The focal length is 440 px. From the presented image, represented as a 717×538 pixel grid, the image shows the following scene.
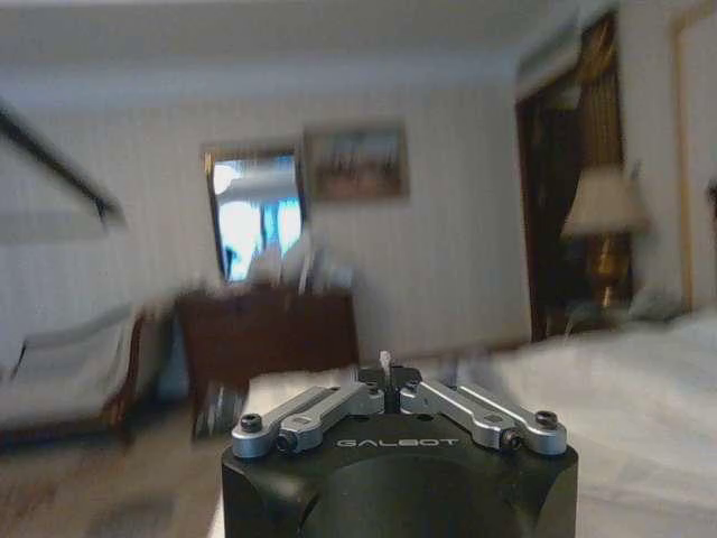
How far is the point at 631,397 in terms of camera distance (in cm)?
120.3

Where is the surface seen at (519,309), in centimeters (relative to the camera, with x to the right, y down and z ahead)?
(137.0, 30.0, 381.0)

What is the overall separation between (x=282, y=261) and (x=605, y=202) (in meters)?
2.046

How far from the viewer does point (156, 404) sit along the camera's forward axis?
3364 mm

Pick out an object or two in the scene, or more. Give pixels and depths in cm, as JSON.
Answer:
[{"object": "dark dresser", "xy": [263, 330], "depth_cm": 297.3}]

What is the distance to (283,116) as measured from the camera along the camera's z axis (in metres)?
3.392

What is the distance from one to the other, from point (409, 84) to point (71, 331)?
3207mm

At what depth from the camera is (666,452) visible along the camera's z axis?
2.967 feet

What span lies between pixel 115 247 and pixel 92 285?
331mm

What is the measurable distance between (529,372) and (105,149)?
3221 millimetres

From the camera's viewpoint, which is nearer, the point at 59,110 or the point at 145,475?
the point at 145,475

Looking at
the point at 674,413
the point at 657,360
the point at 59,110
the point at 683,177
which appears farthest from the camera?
the point at 59,110

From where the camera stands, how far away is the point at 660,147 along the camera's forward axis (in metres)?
2.289

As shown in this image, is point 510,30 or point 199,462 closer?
point 199,462

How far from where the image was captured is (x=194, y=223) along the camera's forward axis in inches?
131.52

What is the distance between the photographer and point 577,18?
2.791 meters

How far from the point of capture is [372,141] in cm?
351.1

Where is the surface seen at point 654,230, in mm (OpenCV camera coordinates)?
(1607, -245, 2393)
